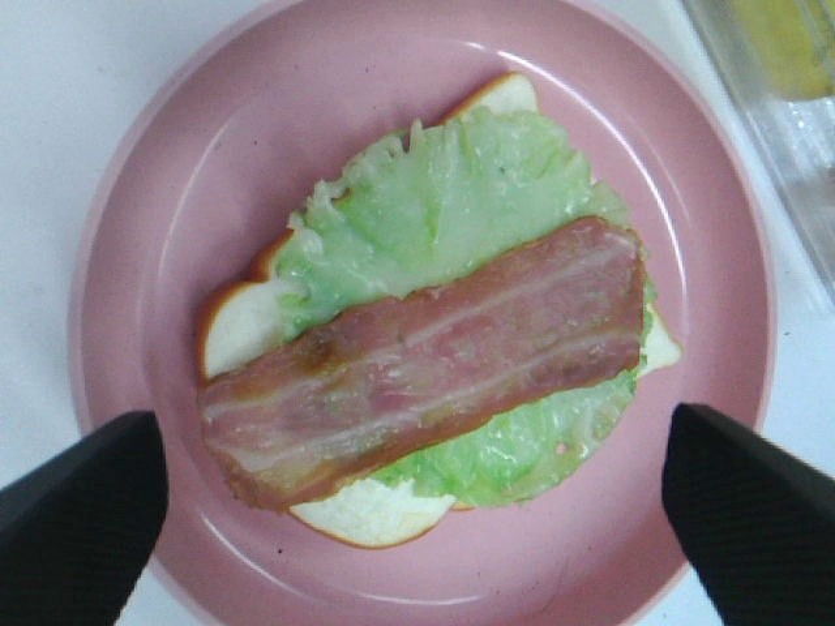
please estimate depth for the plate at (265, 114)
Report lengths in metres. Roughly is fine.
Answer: Its depth is about 0.19 metres.
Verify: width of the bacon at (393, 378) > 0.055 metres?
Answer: no
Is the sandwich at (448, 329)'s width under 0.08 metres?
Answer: no
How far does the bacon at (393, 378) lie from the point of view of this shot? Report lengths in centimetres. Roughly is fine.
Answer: Around 18 centimetres.
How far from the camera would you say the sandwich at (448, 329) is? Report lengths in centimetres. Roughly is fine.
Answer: I'd estimate 18 centimetres.
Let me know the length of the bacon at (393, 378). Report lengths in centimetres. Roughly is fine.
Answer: I'd say 13 centimetres.
